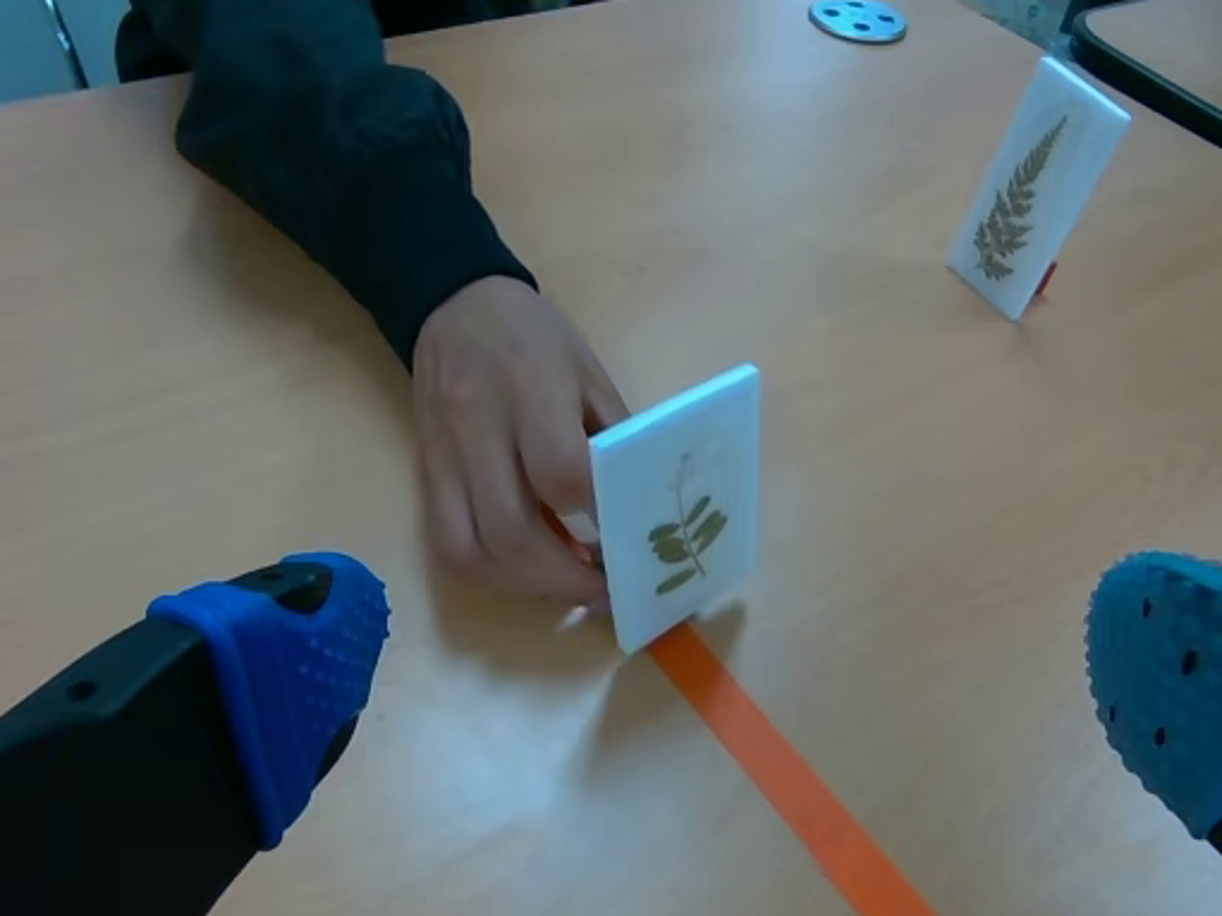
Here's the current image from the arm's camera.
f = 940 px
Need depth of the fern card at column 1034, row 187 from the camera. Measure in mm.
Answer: 436 millimeters
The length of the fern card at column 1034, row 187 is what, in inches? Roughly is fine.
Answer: 4 inches
